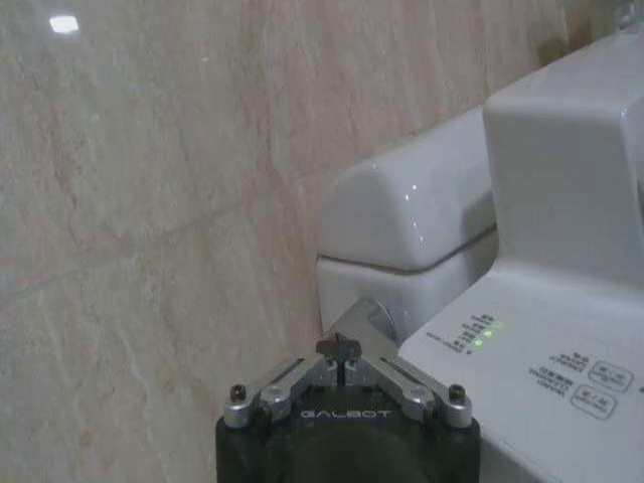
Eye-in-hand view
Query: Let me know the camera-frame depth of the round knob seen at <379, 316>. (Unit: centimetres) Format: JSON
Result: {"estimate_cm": 26.1}
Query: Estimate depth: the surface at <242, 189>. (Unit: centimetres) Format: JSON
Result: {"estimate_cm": 32.6}
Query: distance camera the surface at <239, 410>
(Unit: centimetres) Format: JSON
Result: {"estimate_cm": 11.8}
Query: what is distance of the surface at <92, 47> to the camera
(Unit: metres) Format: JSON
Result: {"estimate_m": 0.271}
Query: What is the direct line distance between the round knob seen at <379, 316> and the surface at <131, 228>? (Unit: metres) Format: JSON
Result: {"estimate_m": 0.219}
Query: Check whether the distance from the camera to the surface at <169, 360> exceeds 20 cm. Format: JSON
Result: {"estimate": true}
